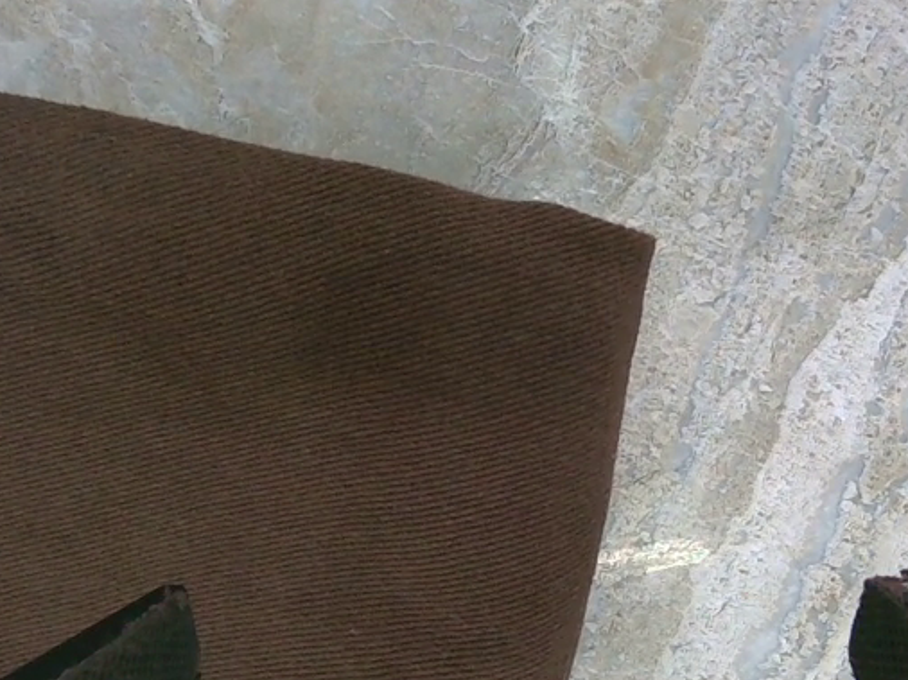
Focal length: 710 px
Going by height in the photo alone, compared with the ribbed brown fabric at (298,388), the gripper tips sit lower.
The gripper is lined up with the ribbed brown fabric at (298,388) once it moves 4.3 centimeters left and 0.9 centimeters up.
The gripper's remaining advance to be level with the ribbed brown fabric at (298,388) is 5.1 centimeters.
